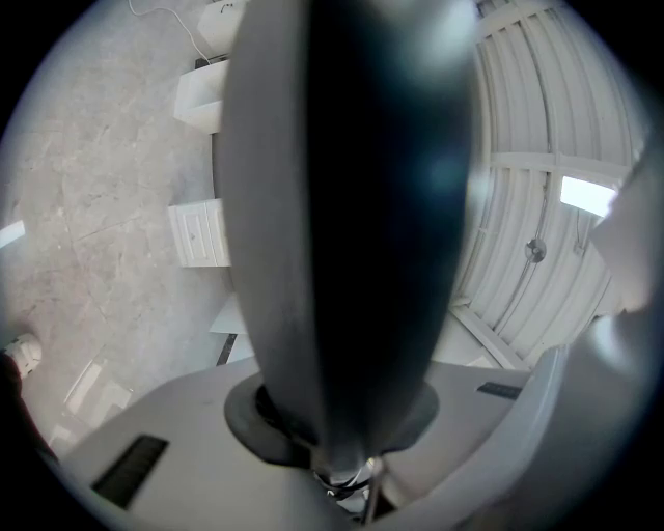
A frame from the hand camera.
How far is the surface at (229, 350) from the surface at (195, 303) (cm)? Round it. Estimated: 68 centimeters.
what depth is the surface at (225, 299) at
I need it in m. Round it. Depth: 1.38 meters.
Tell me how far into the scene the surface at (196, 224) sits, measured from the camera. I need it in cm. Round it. It's about 71 centimeters away.
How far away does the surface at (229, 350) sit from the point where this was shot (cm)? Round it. The depth is 130 centimeters.
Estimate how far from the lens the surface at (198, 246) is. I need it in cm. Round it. Roughly 76 centimeters from the viewpoint.
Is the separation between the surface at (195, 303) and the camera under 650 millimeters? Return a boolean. False
